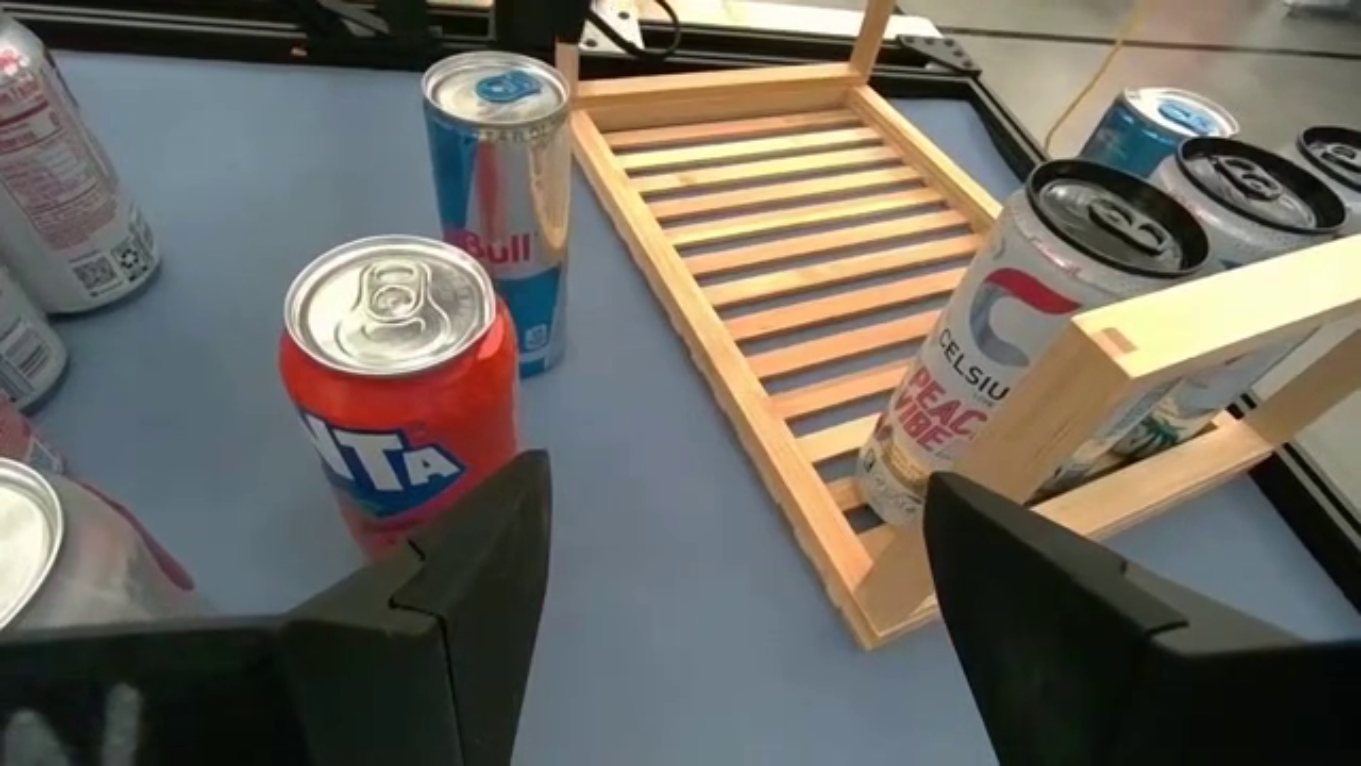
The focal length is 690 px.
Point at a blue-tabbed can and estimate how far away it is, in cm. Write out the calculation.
Location: (494, 92)
Opposite edges: (441, 216), (569, 211)
Size in the image = √((569 - 441)² + (216 - 211)²) = 128 px
True size ≈ 4.8 cm
Depth = focal length × true size / size in the image = 690 × 4.8 / 128 = 25.9 cm
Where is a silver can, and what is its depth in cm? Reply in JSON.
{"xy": [77, 245], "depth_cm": 29.4}
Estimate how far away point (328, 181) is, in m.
0.407
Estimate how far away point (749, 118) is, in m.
0.532
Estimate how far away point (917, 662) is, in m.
0.272
